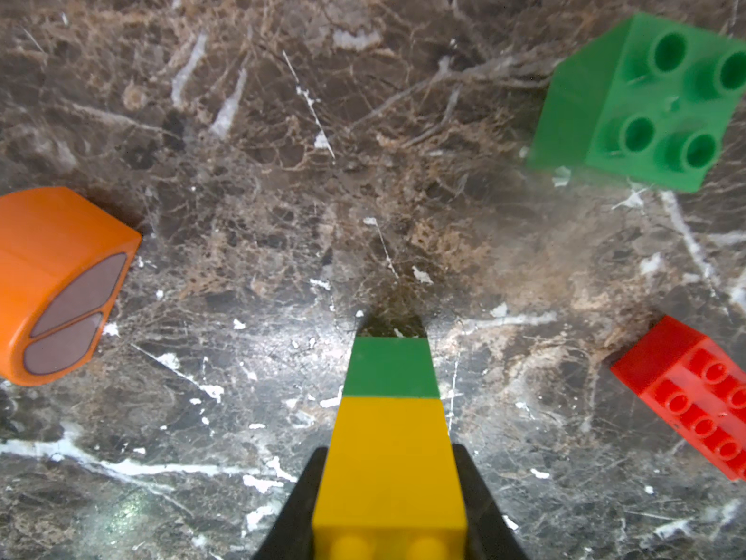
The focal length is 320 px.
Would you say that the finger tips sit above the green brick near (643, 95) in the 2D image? Nope.
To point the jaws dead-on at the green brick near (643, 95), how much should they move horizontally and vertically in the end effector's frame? The alignment correction needed for the green brick near (643, 95) in the gripper's frame is 60 millimeters to the right and 91 millimeters up.
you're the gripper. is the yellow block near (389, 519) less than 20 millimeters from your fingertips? Nope
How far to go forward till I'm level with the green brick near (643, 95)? To be level with the green brick near (643, 95), the gripper must still advance 25 millimeters.
